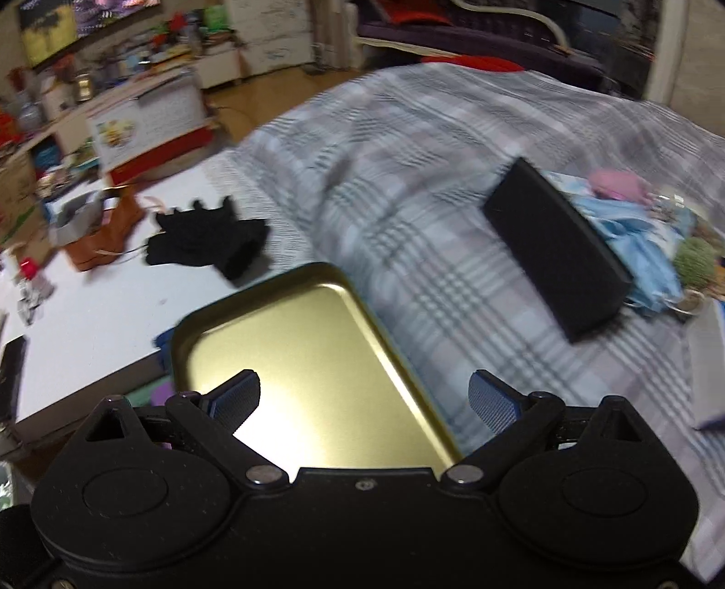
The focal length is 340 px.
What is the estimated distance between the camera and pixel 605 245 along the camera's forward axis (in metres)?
0.204

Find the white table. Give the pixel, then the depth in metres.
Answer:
[112, 316], 0.383 metres

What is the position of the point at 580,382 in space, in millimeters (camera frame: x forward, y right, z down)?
(209, 161, 65)

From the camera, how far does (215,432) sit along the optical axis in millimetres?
72

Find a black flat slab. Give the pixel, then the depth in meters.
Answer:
[555, 252], 0.240 meters

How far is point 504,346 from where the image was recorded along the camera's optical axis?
24.0 cm

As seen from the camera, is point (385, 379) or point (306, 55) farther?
point (306, 55)

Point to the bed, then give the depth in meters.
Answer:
[409, 188], 0.345 meters

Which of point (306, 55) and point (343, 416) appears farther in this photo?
point (306, 55)

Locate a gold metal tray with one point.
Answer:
(253, 325)

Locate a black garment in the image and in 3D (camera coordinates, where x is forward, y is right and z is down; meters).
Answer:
[207, 243], at (0.411, -0.203, -0.067)

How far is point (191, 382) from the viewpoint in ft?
1.001

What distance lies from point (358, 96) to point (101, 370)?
577mm

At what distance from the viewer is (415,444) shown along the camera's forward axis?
26.0 centimetres

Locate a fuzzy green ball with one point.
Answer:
[695,262]

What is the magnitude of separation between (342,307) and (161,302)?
247 mm

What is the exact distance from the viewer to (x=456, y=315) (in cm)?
26.6

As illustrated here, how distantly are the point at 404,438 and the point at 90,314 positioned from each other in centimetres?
46.4

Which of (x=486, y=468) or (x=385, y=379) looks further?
(x=385, y=379)

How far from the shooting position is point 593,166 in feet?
1.237

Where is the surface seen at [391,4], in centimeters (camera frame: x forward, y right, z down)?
(143.0, 15.8, -167.2)

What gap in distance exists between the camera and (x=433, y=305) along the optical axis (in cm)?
28.0

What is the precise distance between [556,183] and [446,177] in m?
0.125
